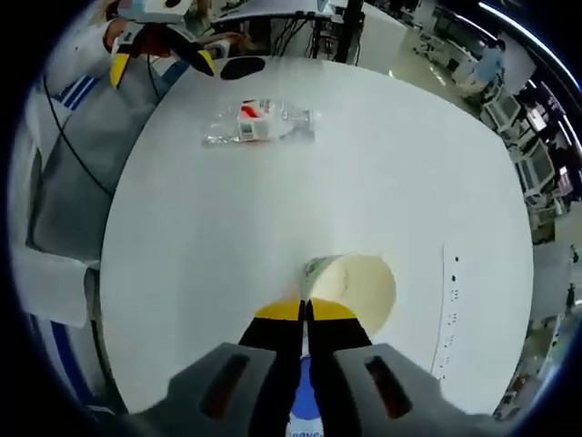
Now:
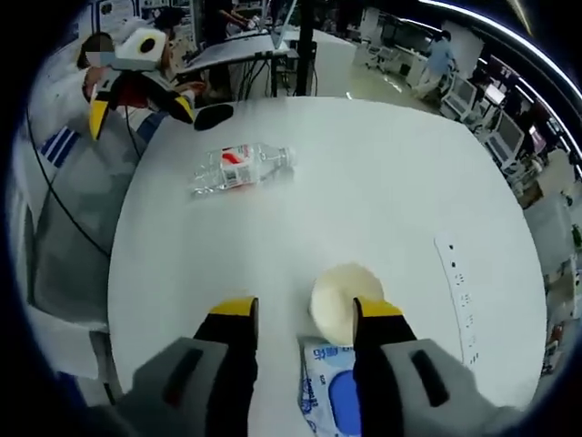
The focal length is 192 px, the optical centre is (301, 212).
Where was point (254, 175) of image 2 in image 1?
[271, 132]
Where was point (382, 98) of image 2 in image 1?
[424, 86]
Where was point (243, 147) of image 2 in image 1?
[265, 102]
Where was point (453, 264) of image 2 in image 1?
[453, 278]
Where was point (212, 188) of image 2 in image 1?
[226, 139]
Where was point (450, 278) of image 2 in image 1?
[446, 291]
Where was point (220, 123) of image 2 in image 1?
[249, 75]
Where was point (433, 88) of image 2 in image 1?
[477, 91]
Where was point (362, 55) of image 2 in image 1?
[412, 39]
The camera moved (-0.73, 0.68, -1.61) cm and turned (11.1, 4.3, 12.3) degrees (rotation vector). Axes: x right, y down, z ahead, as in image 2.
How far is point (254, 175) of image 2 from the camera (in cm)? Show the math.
Same point in image 1: (271, 132)
Lens distortion: small
Without the rotation = (271, 132) rotated by (-11.1, -4.3, -12.3) degrees = (246, 181)
Disparity in x = 246 - 254 = -8 px, too small to triangulate
Estimated depth ≈ 27.5 cm
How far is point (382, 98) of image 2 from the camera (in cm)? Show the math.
Same point in image 1: (424, 86)
Lens distortion: too large to triangulate
Estimated depth ≈ 220.8 cm
